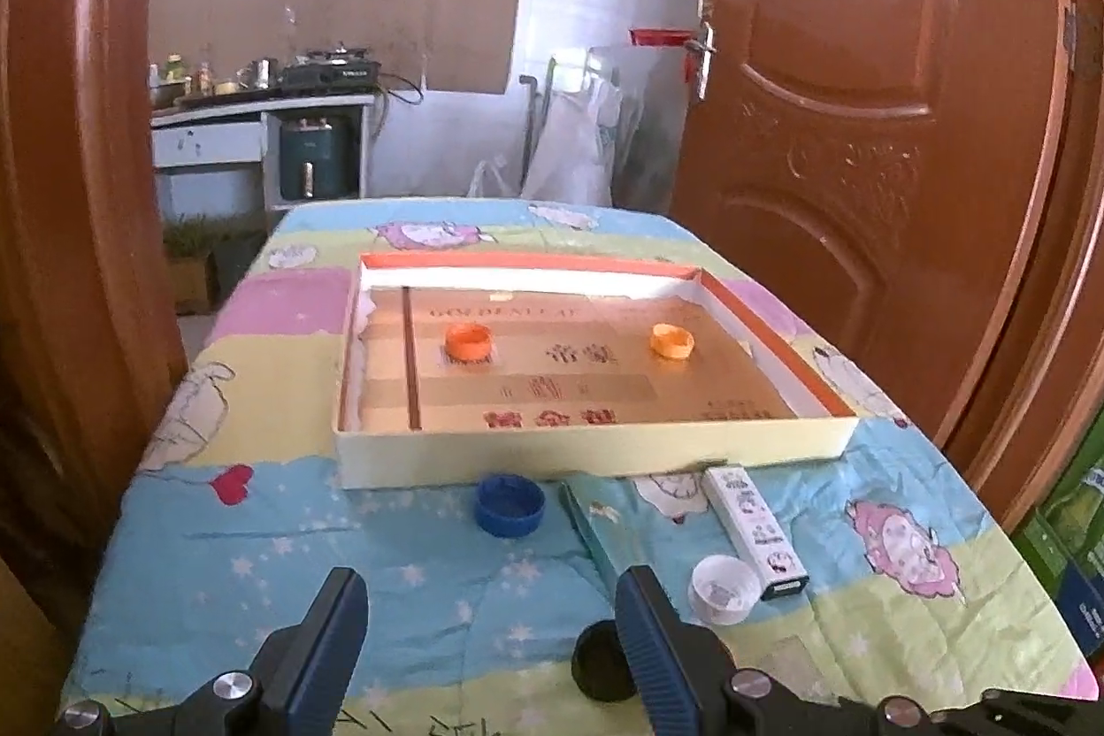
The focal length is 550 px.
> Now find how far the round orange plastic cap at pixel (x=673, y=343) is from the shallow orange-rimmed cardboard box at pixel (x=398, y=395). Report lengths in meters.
0.201 m
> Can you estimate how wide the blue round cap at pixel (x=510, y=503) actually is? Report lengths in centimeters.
3.1 cm
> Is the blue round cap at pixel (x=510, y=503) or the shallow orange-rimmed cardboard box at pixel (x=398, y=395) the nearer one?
the blue round cap
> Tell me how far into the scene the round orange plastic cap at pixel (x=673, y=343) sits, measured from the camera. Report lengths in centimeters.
37.4 cm
